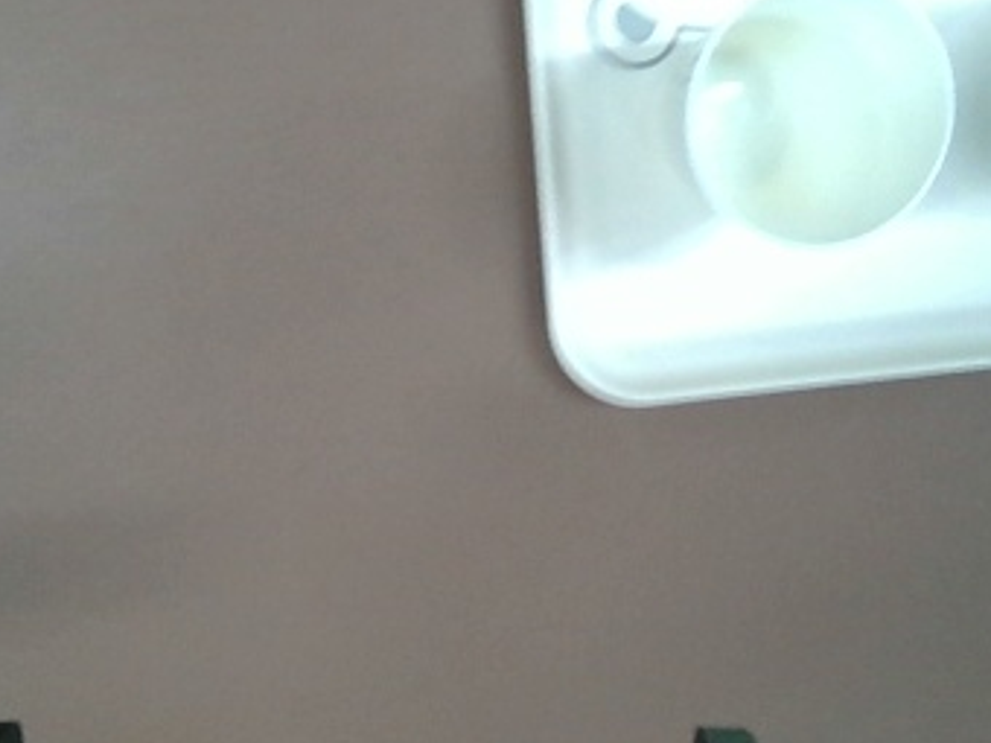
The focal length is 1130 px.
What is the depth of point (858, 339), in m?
0.411
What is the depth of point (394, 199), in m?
0.396
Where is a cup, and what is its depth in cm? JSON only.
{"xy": [823, 88], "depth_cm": 39.0}
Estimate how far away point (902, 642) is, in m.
0.437
